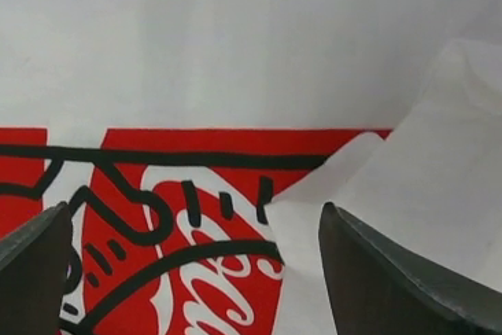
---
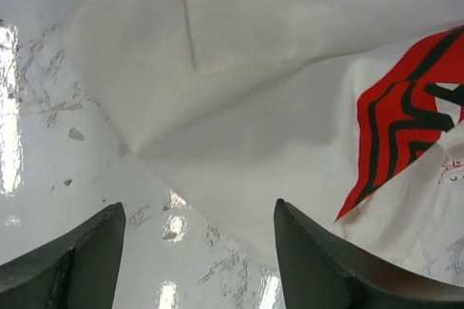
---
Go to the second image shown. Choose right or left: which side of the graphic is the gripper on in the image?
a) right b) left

b) left

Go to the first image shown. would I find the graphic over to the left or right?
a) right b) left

b) left

